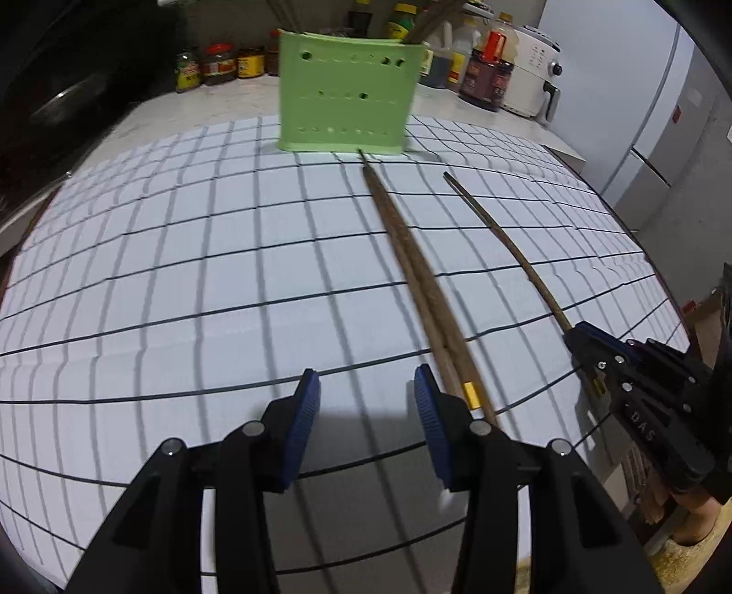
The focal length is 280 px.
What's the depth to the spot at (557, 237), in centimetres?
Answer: roughly 24.4 centimetres
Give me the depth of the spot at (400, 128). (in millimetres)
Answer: roughly 251 millimetres
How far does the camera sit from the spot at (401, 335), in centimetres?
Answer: roughly 15.7 centimetres
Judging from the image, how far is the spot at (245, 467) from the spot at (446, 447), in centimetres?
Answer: roughly 5.7 centimetres
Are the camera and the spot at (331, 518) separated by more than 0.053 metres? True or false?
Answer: true
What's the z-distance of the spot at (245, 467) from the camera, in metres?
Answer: roughly 0.061 metres
